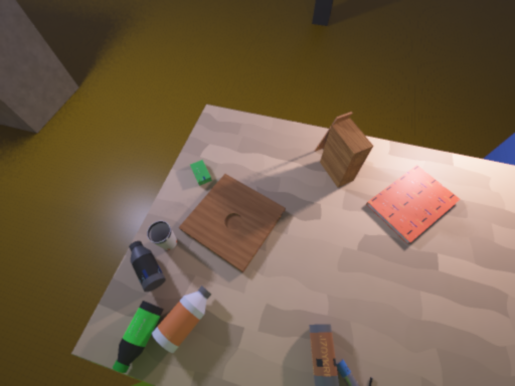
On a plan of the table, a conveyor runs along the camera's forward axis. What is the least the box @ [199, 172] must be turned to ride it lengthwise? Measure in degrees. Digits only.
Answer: 25
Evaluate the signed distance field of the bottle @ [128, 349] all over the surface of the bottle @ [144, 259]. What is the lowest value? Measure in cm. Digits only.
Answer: 1.9
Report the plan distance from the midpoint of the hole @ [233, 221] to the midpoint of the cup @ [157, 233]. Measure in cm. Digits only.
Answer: 17.5
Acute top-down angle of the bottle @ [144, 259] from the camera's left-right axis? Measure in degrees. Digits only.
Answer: 55
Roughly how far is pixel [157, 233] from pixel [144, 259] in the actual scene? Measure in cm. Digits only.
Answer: 7.2
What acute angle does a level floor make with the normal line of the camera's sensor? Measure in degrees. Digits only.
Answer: 61
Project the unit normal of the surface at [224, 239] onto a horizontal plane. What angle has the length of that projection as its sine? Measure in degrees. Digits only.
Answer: 0
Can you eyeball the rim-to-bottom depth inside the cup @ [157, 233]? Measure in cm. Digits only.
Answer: 7.7
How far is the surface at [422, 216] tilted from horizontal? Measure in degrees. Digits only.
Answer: 0
